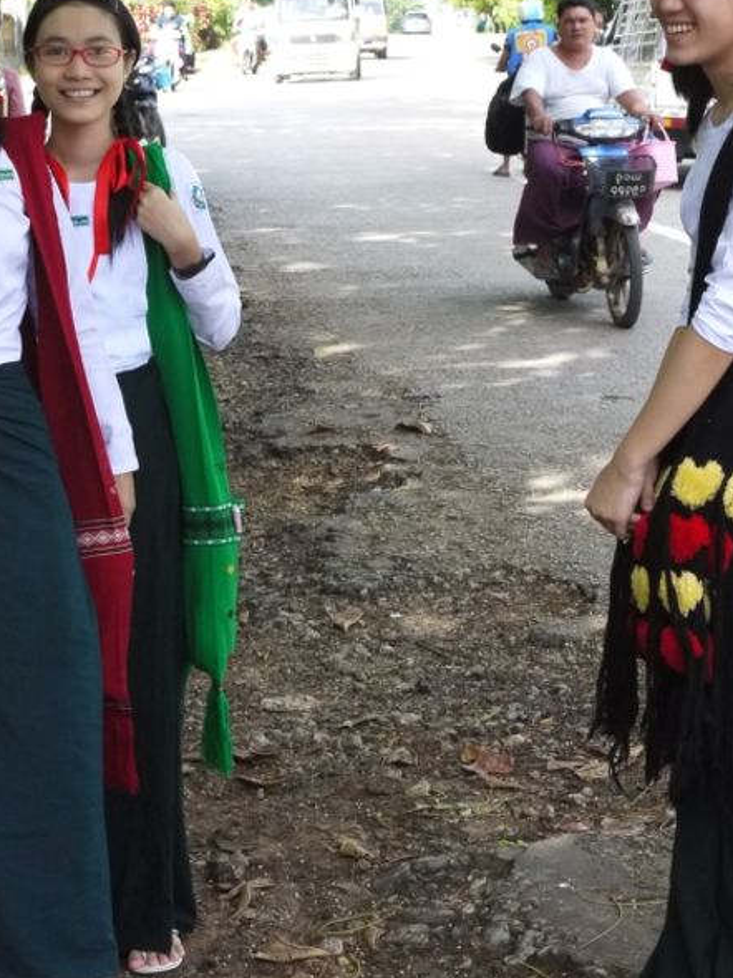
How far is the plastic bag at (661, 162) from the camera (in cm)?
1214.6
